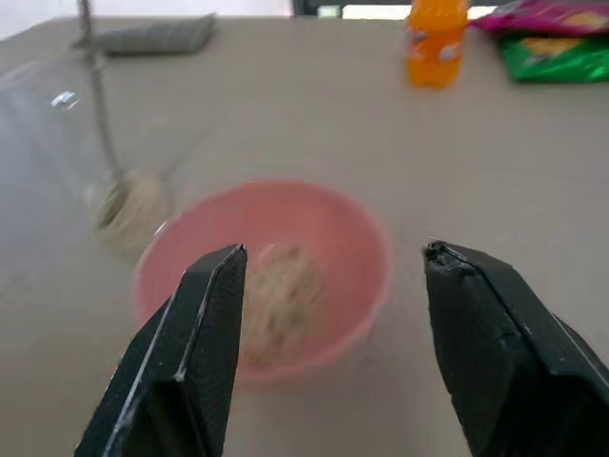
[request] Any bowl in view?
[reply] Yes.
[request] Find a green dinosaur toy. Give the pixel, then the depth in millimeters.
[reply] Not visible.
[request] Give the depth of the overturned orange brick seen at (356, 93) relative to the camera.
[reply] Not in view.
